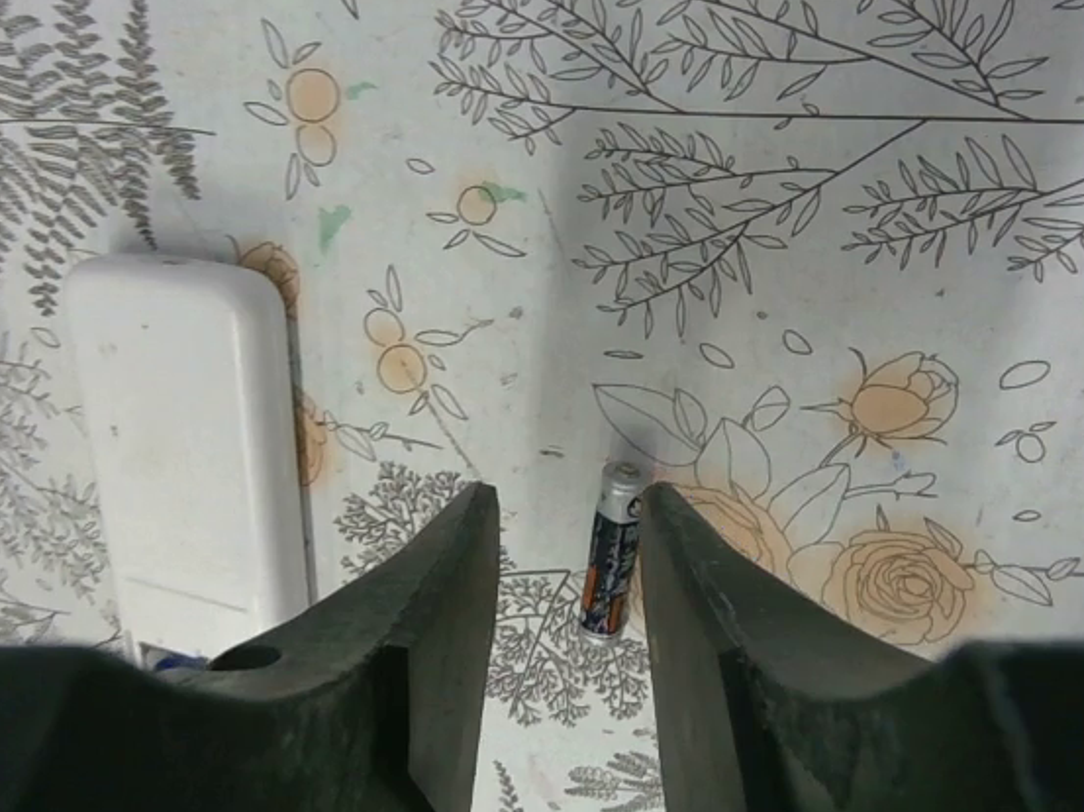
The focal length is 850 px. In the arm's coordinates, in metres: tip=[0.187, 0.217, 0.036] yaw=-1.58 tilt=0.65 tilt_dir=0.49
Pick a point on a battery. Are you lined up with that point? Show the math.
Battery: pixel (614, 546)
Going straight down, the gripper lands at: (623, 438)
Offset right in the image ≈ 0.001 m
Offset up in the image ≈ -0.021 m
Image right, in the arm's axes = (cos(yaw), sin(yaw)) = (cos(-1.58), sin(-1.58)) = (-0.009, -1.000)
Image up, in the arm's axes = (-sin(yaw), cos(yaw)) = (1.000, -0.009)
Move = offset right × image right + offset up × image up = 0.001 × (-0.009, -1.000) + (-0.021) × (1.000, -0.009) = (-0.021, -0.001) m
New position = tip + move = (0.187, 0.217) + (-0.021, -0.001) = (0.166, 0.216) m
Distance to move = √((-0.021)² + (-0.001)²) = 0.021 m
Lined up (within 0.02 m)? 0.021 ≥ 0.02, so no
